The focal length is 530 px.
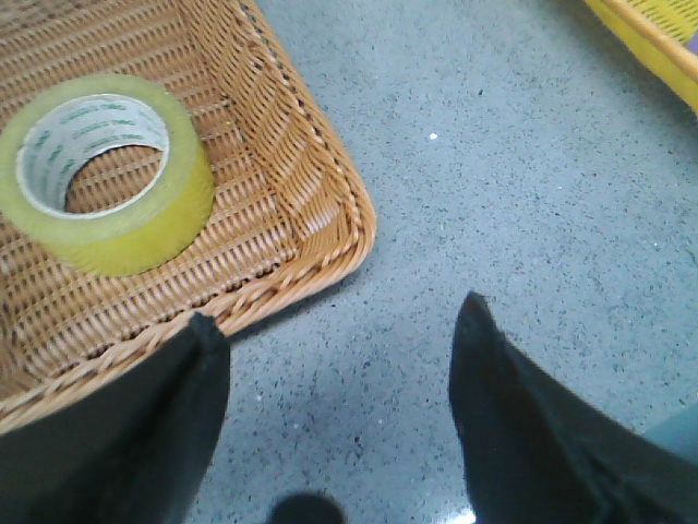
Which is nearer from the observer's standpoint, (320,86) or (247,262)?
(247,262)

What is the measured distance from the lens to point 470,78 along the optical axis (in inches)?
15.95

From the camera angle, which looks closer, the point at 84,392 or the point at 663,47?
the point at 84,392

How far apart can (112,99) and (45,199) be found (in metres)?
0.068

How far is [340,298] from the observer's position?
0.329 metres

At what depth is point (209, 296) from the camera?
31.5cm

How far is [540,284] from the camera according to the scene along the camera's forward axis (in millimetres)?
333

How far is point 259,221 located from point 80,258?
10.2 cm

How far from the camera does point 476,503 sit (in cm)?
10.4

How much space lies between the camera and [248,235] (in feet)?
1.088

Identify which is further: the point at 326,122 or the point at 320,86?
the point at 320,86

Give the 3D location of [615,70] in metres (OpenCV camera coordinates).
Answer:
(0.200, -0.126, 0.406)

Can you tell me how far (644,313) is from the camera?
1.064ft

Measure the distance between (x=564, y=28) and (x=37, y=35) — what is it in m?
0.406

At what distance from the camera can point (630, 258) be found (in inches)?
13.39

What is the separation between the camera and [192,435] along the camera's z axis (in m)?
0.095

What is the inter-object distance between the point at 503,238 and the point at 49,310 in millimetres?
279

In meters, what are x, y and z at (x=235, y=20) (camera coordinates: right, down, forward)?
(-0.074, -0.140, 0.346)

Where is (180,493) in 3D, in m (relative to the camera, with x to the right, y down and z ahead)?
(-0.029, 0.044, 0.093)

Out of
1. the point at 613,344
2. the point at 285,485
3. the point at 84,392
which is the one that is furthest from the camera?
the point at 613,344

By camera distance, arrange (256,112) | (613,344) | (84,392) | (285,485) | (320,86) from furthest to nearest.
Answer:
(320,86)
(256,112)
(613,344)
(285,485)
(84,392)

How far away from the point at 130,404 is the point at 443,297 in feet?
0.873

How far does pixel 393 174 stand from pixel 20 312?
0.244m
